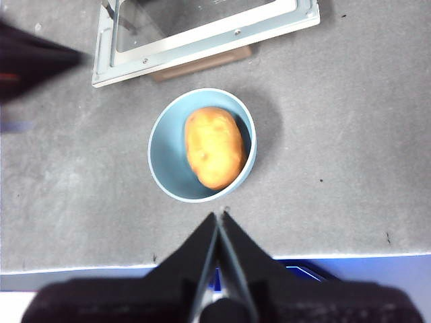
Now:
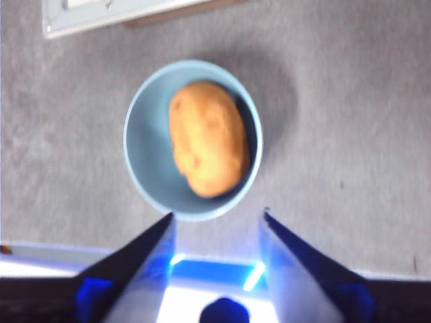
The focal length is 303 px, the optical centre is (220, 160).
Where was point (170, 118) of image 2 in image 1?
[186, 129]
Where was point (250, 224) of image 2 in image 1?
[249, 222]
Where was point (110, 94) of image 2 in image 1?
[135, 130]
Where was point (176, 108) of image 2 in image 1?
[190, 121]
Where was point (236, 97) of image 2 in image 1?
[236, 116]
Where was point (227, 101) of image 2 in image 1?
[229, 116]
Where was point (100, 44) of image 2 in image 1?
[132, 96]
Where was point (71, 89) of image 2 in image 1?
[104, 129]
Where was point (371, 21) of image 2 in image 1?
[328, 66]
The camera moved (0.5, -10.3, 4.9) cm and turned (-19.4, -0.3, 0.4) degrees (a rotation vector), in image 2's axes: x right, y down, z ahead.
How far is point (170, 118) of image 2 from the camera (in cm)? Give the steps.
Same point in image 1: (186, 129)
Lens distortion: small
Corrected for the turn = (186, 129) rotated by (19.4, 0.3, -0.4) degrees = (184, 17)
Parallax in y = 17 - 118 = -101 px
Pixels from centre = 17 - 160 = -143 px
Depth = (focal length * move down - pixels from centre * move ahead) / parallax = (303 * (-10.3) - (-143) * 4.9) / (-101) = (-3120.9 - (-700.7)) / (-101) = -2420.2 / (-101) = 24.0 cm
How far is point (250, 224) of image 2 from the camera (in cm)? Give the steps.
Same point in image 1: (249, 222)
Lens distortion: small
Corrected for the turn = (249, 222) rotated by (19.4, 0.3, -0.4) degrees = (250, 118)
Parallax in y = 118 - 224 = -106 px
Pixels from centre = 118 - 160 = -42 px
Depth = (focal length * move down - pixels from centre * move ahead) / parallax = (303 * (-10.3) - (-42) * 4.9) / (-106) = (-3120.9 - (-205.8)) / (-106) = -2915.1 / (-106) = 27.5 cm
